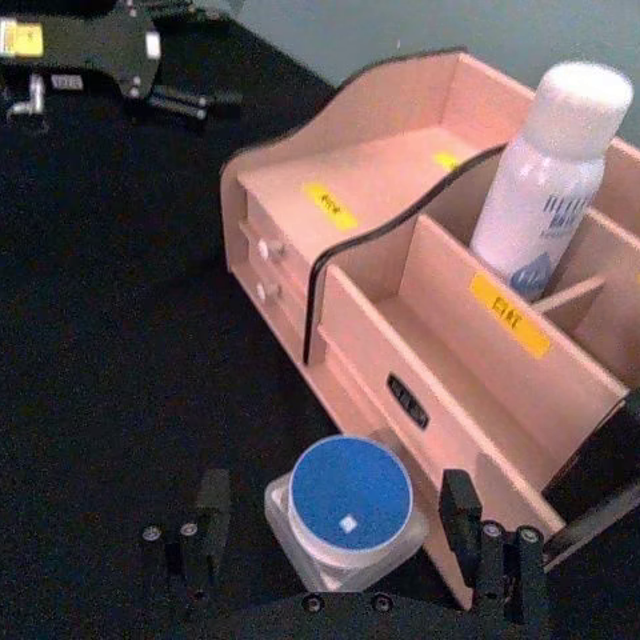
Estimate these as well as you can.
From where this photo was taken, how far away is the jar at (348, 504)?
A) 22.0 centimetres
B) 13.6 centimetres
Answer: A
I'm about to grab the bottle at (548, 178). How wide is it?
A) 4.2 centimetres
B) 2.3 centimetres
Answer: A
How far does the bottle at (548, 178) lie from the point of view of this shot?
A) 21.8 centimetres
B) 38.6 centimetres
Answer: A
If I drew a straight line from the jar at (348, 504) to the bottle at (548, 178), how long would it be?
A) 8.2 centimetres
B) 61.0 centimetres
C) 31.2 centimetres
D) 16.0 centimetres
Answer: D
